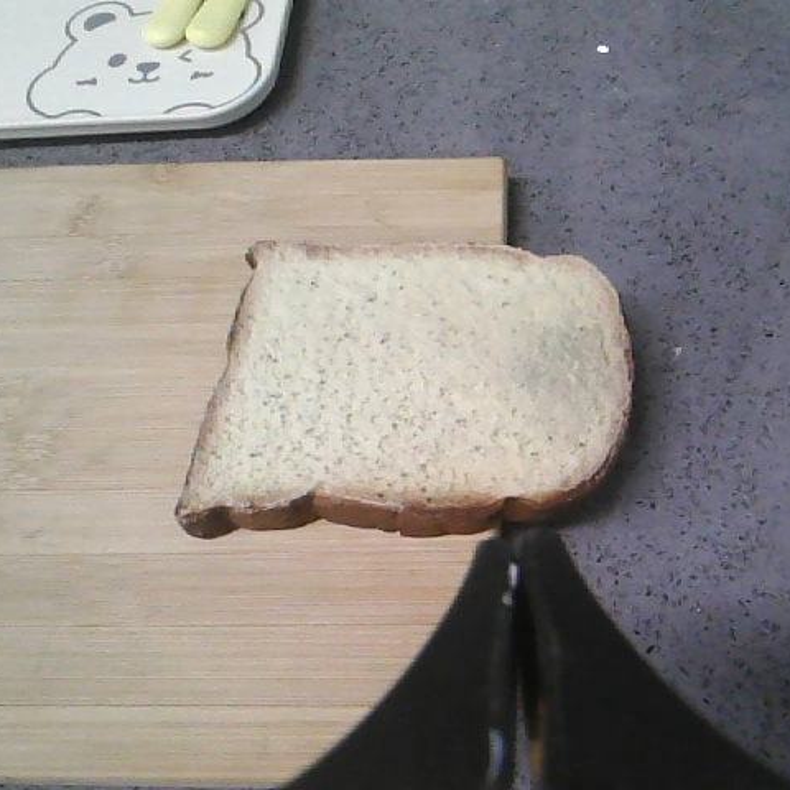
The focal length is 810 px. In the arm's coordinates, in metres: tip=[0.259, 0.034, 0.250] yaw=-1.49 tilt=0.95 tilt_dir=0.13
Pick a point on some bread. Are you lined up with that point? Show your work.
Bread: pixel (412, 387)
Where the gripper would land, going straight down: (568, 764)
Error right in the image ≈ -0.044 m
Error up in the image ≈ 0.109 m
Image right, in the arm's axes = (cos(yaw), sin(yaw)) = (cos(-1.49), sin(-1.49)) = (0.081, -0.997)
Image up, in the arm's axes = (-sin(yaw), cos(yaw)) = (0.997, 0.081)
Move = error right · image right + error up · image up = -0.044 · (0.081, -0.997) + 0.109 · (0.997, 0.081) = (0.105, 0.053) m
New position = tip + move = (0.259, 0.034) + (0.105, 0.053) = (0.364, 0.087) m
Distance to move = √(0.105² + 0.053²) = 0.118 m
Lined up (within 0.02 m)? 0.118 ≥ 0.02, so no
